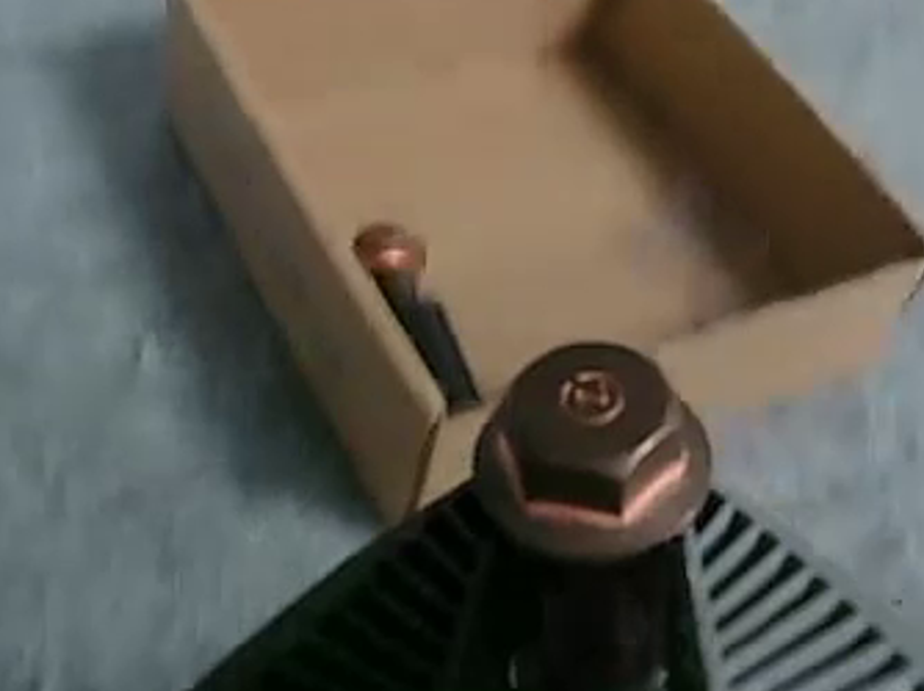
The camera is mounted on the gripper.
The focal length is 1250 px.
I'd like the distance from the camera to the copper-coloured bolt. Measure in cm. About 10.8 centimetres from the camera.
To pick up the copper-coloured bolt, how wide is it across (cm)? My estimate is 1.9 centimetres.
